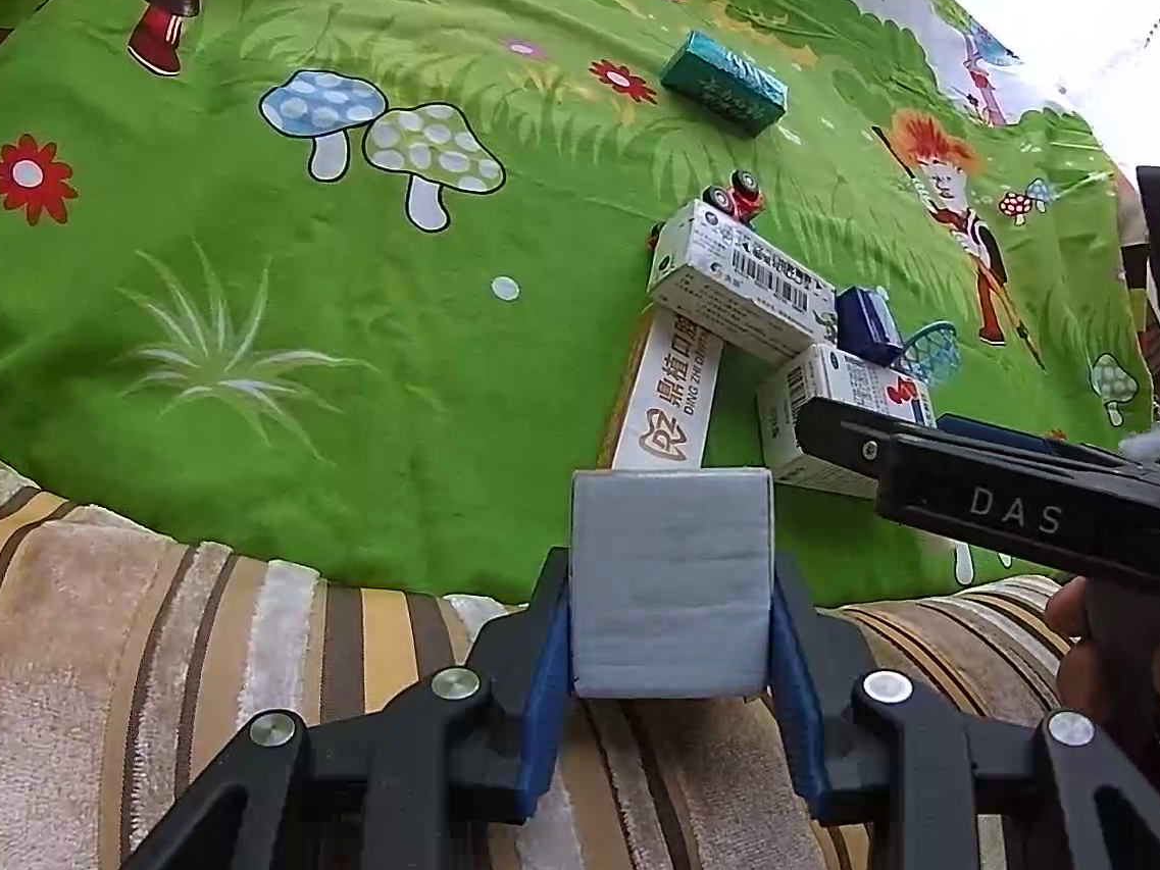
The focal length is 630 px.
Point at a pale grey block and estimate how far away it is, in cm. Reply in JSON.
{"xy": [668, 554], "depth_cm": 10.4}
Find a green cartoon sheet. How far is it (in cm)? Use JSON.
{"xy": [271, 172], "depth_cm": 17.0}
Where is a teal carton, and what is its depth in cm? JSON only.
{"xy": [703, 70], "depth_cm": 32.0}
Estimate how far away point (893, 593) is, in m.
0.249
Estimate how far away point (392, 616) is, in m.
0.112
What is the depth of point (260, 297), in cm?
15.5
